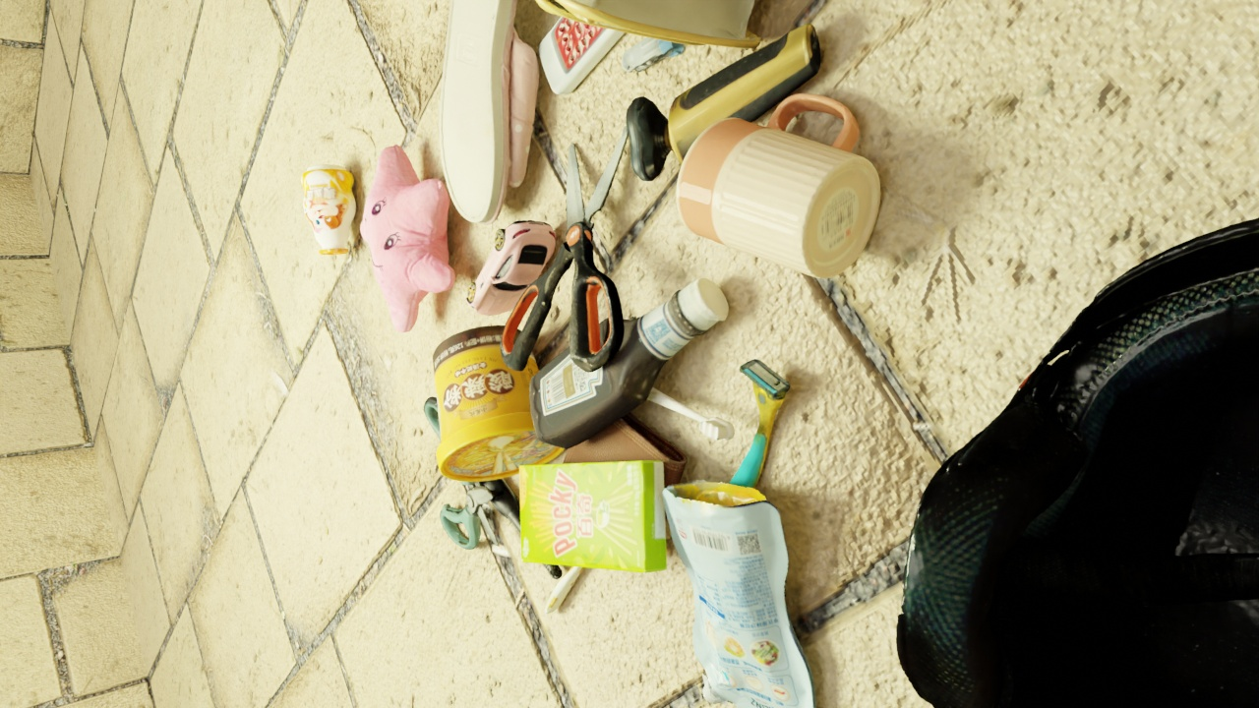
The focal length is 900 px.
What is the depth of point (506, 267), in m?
0.83
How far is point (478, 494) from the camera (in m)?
0.94
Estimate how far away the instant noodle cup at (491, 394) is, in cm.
84.0
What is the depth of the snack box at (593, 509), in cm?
74.0
